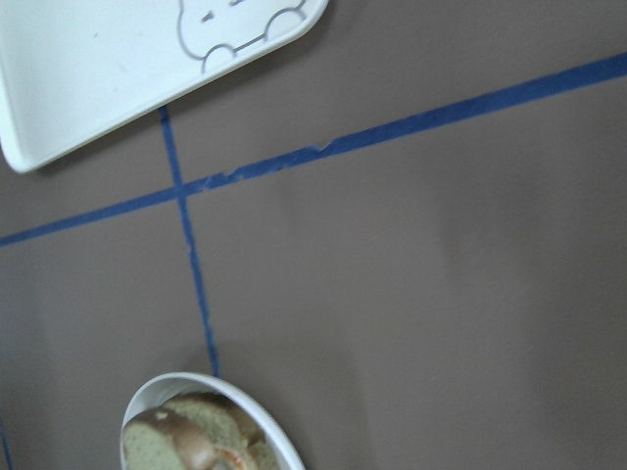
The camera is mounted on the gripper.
> Please verify whether the lens is less than 20 inches from the spot at pixel (462, 143). Write 1 for yes and 0 for no.
1
> Which one is more in the foreground, the spot at pixel (433, 96) or the spot at pixel (245, 119)?
spot at pixel (433, 96)
> What distance separates the spot at pixel (283, 393) from the camera, in inches? Digits only.
13
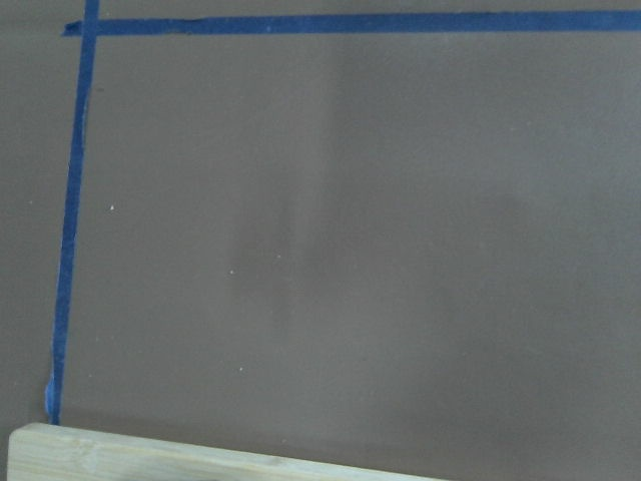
> Please verify whether the lens is less than 5 inches from the spot at pixel (228, 375). Write 1 for yes and 0 for no.
0
> What distance separates the spot at pixel (157, 350) from the camera, in inches? Digits only.
11
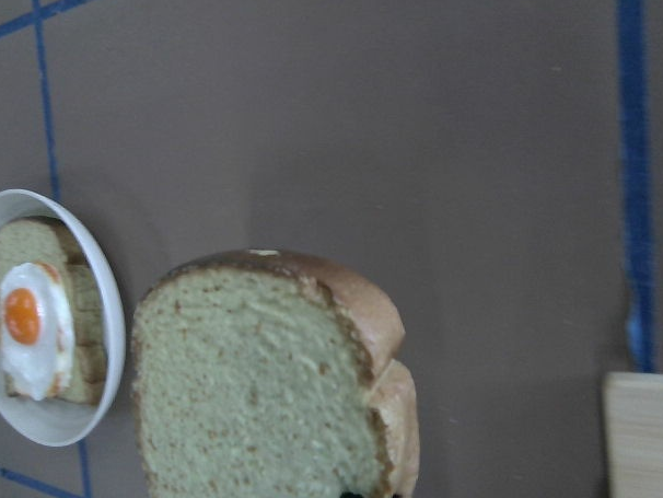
> Please verify whether the lens is less than 6 inches from the spot at pixel (381, 171). Write 1 for yes and 0 for no.
0
> What distance separates the spot at pixel (338, 360) from the camera, in inches? Digits only.
5
